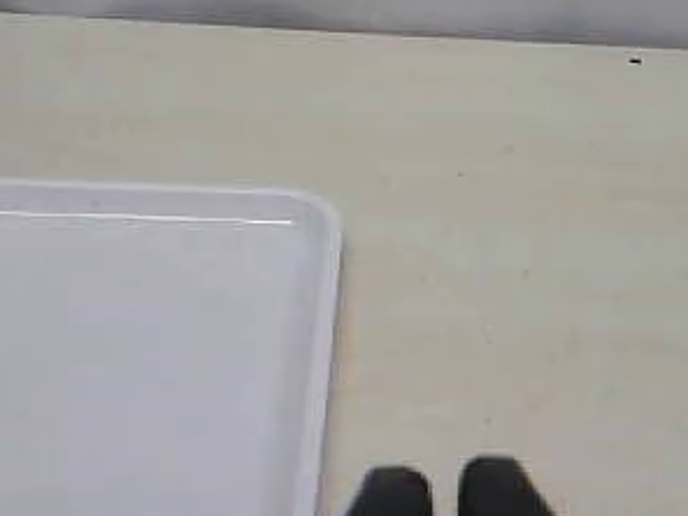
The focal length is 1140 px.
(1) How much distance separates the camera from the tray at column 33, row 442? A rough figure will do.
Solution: 16 inches.
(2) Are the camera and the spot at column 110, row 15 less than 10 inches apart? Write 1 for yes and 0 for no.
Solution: 0
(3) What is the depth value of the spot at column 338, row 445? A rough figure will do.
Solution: 16 inches.
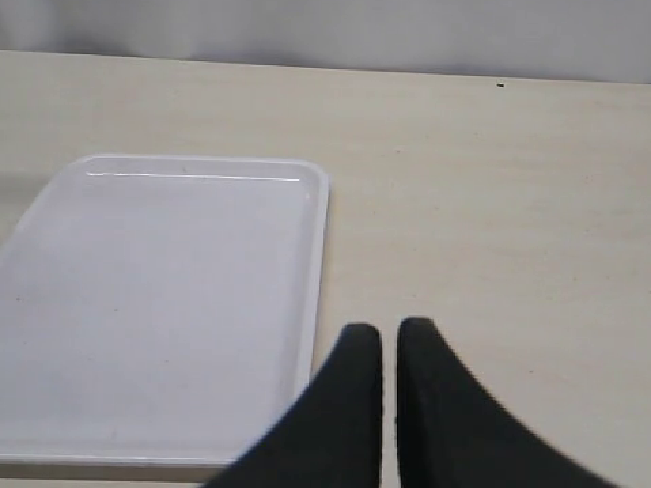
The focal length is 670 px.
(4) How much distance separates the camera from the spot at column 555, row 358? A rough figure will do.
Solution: 15 inches.
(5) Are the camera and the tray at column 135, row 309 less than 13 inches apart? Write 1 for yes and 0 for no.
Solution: 0
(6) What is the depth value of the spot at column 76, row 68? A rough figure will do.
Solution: 28 inches.
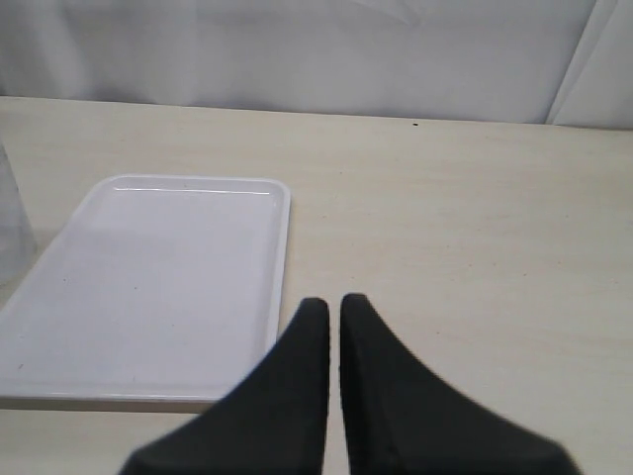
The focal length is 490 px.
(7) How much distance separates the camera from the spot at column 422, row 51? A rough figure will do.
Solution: 25 inches.
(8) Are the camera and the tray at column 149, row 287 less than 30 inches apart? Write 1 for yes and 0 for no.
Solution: 1
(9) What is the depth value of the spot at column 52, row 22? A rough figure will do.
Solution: 26 inches.
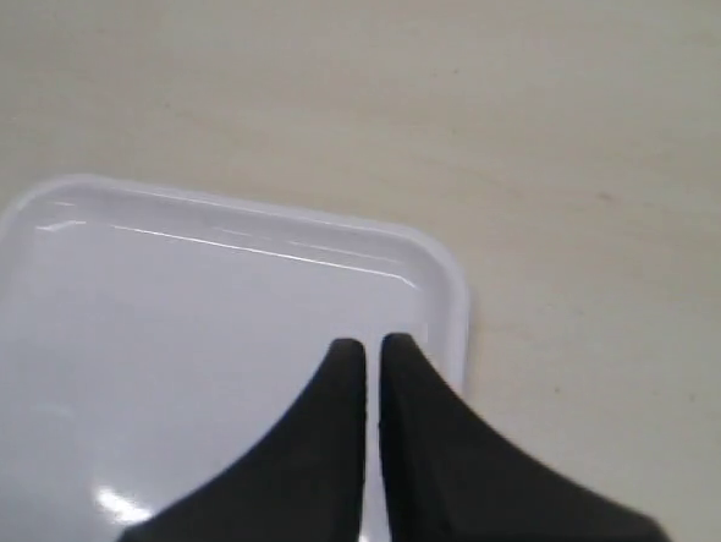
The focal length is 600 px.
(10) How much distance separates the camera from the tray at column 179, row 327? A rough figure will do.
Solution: 10 inches.
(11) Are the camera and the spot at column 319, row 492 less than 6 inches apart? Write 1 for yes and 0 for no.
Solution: 1
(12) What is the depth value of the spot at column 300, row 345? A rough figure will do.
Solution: 10 inches.
